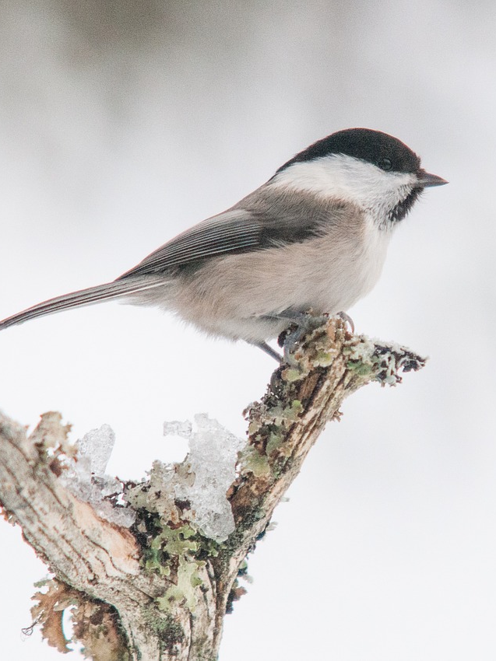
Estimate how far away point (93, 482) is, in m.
4.753
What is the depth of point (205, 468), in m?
4.763
